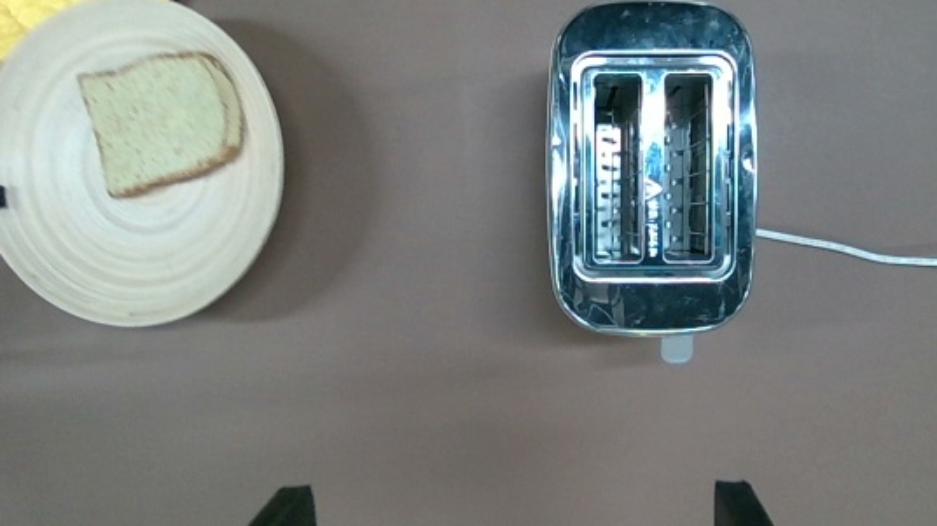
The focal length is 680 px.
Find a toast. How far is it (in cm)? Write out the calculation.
Location: (159, 124)
Opposite edges: (97, 139), (238, 99)
Apparent size = √((238 − 97)² + (139 − 99)²) = 147 px
Actual size ≈ 14.5 cm
Distance from the camera = focal length × actual size / apparent size = 680 × 14.5 / 147 = 67.1 cm
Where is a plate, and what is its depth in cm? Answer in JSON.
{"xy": [154, 263], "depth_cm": 66.9}
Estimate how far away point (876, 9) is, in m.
0.674
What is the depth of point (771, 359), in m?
0.691
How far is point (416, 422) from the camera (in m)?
0.700
